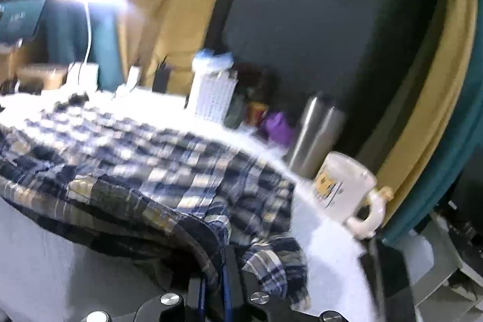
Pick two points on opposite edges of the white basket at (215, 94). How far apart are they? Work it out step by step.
Real size ≈ 9.8 cm
Edge pixels: (191, 86), (231, 99)
Apparent size = √((231 - 191)² + (99 - 86)²) = 42 px
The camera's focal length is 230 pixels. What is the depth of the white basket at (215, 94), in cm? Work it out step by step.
Depth = focal length · real size / apparent size = 230 · 9.8 / 42 = 53.7 cm
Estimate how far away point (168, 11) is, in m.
0.453
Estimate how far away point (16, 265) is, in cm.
15.0
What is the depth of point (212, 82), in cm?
49.4
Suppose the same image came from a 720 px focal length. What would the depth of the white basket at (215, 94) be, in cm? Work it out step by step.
Depth = focal length · real size / apparent size = 720 · 9.8 / 42 = 168.0 cm
